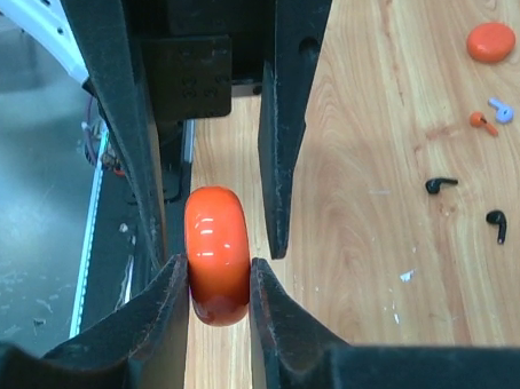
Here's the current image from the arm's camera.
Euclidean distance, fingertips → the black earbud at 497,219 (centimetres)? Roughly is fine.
37 cm
